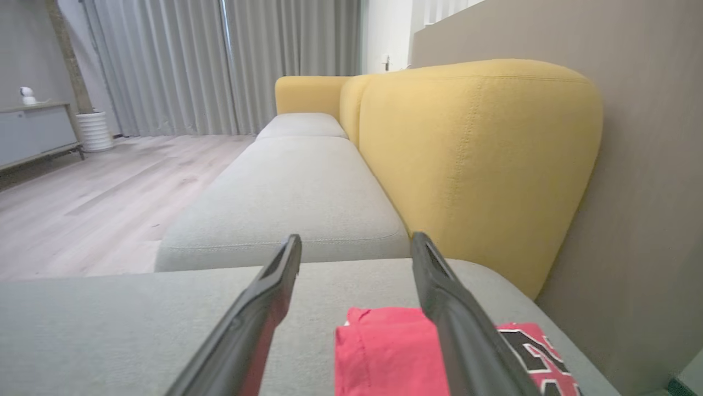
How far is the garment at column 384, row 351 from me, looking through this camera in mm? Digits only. 208
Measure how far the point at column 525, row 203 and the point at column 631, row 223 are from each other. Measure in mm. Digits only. 178
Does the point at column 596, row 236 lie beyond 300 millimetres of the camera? yes
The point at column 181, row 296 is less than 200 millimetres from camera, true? no
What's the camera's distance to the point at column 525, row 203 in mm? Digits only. 500
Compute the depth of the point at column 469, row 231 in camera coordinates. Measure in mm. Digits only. 524
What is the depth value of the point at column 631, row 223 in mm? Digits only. 454
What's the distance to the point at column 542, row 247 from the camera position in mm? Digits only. 559
